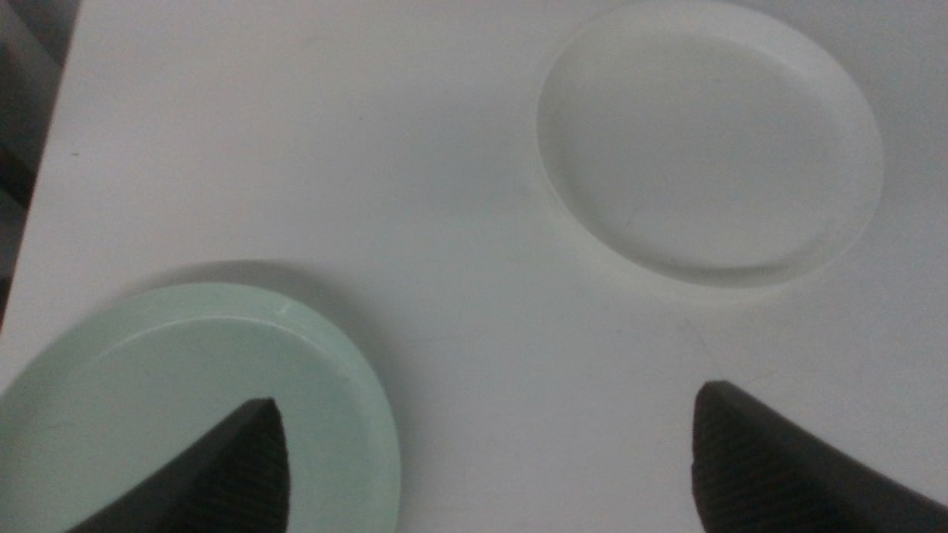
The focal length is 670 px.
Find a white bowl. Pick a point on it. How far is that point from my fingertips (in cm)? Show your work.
Where the fingertips would meet: at (495, 441), depth ≈ 11.9 cm
White bowl: at (711, 141), depth ≈ 38.2 cm
Forward = object depth − fingertip depth = 38.2 − 11.9 = 26.3 cm
Right of the fingertips ≈ 13.1 cm
Down from the fingertips ≈ -10.2 cm
Total distance = √(forward² + right² + down²) = √(26.3² + 13.1² + (-10.2)²) = 31.1 cm
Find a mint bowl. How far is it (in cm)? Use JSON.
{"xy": [178, 400], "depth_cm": 31.6}
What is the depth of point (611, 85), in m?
0.40
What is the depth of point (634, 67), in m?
0.41
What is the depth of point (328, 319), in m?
0.34
